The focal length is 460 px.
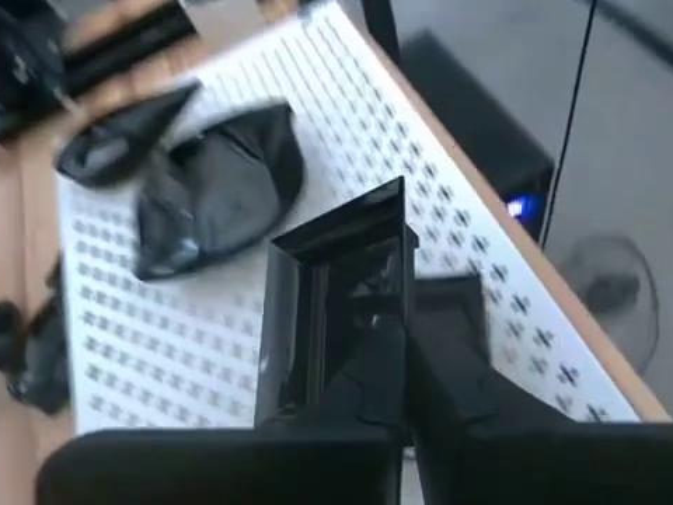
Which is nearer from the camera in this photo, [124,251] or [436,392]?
[436,392]

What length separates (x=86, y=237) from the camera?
0.269m

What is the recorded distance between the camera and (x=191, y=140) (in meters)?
0.242

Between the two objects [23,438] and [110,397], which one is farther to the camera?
[23,438]

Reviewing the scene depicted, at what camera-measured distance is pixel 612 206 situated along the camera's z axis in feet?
3.937

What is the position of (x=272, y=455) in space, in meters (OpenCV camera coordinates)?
(-0.005, 0.015, 0.035)

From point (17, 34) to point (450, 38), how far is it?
1.466 metres

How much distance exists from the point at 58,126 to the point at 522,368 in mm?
601

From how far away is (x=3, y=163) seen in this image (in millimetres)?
564

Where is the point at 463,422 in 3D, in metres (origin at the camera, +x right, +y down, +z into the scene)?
(0.018, 0.023, 0.061)

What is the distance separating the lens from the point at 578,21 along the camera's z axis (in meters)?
1.525

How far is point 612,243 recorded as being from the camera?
1.157m

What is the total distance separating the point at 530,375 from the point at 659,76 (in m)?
1.600

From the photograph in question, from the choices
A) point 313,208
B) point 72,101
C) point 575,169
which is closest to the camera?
point 313,208

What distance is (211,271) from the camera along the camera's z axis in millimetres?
235

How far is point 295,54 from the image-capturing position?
0.961ft

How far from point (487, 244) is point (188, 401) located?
5.92 inches
